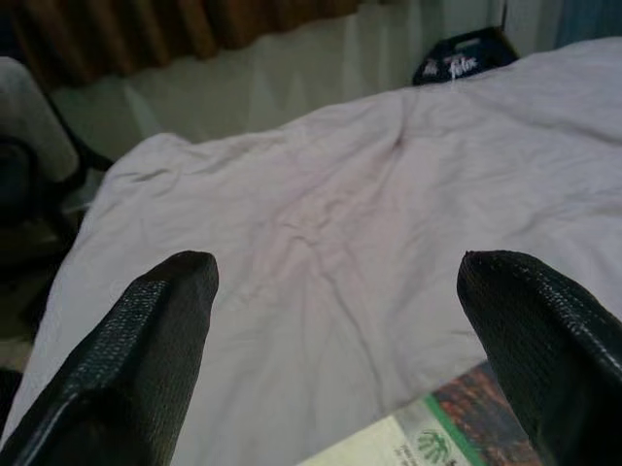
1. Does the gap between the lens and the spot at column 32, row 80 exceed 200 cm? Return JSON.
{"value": false}
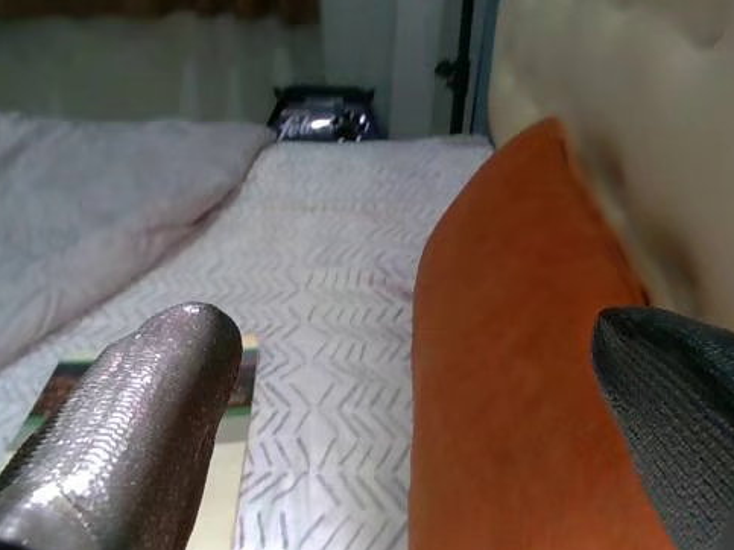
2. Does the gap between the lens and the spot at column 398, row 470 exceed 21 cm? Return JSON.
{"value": true}
